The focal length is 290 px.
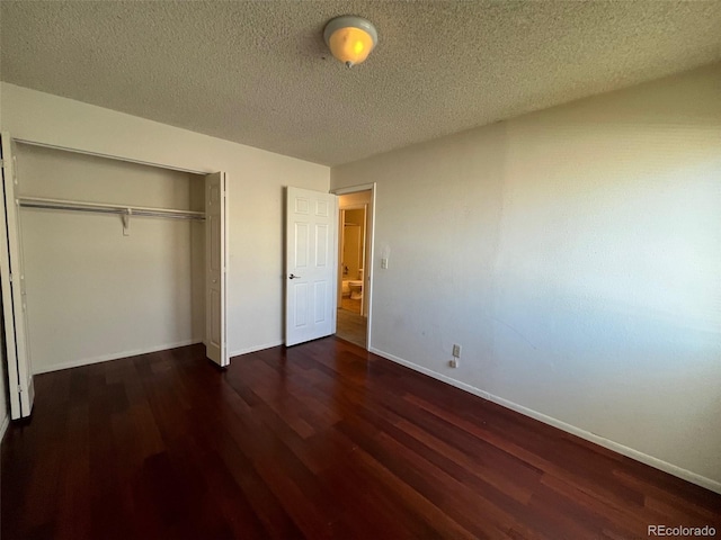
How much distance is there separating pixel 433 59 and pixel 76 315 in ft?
12.7

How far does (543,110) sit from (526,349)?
188 centimetres

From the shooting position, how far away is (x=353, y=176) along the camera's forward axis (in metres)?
3.79

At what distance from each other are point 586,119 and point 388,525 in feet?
9.18

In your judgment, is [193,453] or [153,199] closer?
[193,453]

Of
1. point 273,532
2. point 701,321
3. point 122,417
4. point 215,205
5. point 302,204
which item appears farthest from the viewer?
point 302,204

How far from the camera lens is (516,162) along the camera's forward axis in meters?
2.38

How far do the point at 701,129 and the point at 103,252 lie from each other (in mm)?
4873

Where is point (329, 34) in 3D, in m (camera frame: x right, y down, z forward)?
(-0.15, -1.17, 1.44)

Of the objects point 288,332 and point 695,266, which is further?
point 288,332

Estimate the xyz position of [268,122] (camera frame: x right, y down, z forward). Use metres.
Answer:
(-0.81, -1.31, 2.57)

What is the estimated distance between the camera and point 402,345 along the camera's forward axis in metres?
3.31

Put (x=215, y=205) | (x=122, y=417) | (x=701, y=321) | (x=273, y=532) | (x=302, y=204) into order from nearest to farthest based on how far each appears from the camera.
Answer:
(x=273, y=532)
(x=701, y=321)
(x=122, y=417)
(x=215, y=205)
(x=302, y=204)

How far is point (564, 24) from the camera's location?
4.50 ft

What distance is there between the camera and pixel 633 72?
1.73 m

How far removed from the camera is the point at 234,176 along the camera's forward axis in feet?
10.6

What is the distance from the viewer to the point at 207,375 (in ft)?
9.54

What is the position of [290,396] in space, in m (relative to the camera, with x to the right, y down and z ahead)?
(-0.62, 1.12, 2.56)

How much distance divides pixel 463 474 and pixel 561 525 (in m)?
0.49

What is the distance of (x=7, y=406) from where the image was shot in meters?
2.04

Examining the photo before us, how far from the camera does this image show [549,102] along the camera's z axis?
2111 mm

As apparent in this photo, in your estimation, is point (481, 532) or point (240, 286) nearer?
point (481, 532)

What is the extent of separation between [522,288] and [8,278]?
146 inches
